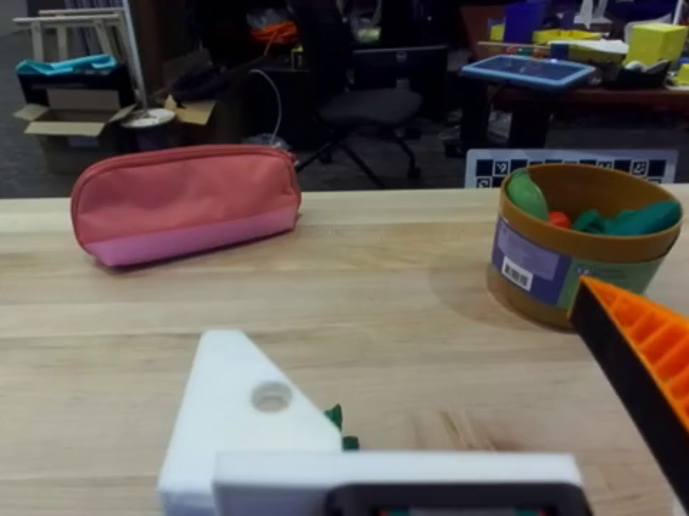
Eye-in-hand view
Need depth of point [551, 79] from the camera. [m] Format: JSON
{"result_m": 1.433}
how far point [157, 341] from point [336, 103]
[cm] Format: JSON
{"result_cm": 237.7}
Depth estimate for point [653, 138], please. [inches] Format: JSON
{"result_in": 135.9}
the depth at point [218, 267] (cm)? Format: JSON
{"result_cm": 52.8}
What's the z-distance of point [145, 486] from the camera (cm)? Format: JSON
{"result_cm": 32.0}
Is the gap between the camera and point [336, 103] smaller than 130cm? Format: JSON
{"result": false}
